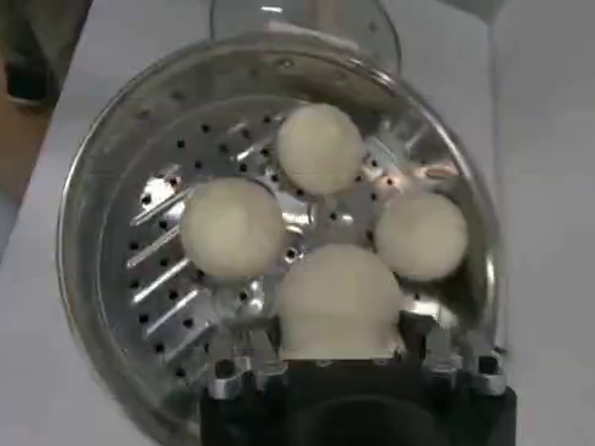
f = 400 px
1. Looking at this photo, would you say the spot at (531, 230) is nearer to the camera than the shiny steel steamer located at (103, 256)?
Nope
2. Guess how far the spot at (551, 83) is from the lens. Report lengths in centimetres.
Its depth is about 53.2cm.
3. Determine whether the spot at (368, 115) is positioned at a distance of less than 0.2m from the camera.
Nope
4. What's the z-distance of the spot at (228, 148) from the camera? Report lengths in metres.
0.338m.
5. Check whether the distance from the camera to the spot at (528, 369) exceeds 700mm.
Nope
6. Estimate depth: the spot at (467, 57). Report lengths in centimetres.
Roughly 65.1cm.
